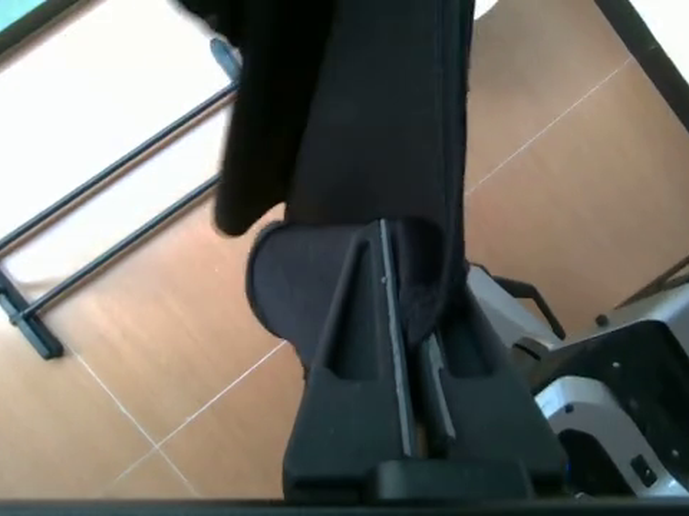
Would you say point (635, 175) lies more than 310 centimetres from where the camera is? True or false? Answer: false
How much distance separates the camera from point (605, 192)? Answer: That's 130.3 centimetres.
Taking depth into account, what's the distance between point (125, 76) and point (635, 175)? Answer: 139.1 centimetres
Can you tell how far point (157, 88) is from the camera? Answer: It's roughly 115.2 centimetres from the lens.
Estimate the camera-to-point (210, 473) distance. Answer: Around 121.4 centimetres.
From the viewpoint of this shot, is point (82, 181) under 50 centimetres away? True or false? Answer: false
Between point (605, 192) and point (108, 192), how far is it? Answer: Around 132.4 centimetres, point to point.
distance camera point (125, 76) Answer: 113.9 centimetres or so.
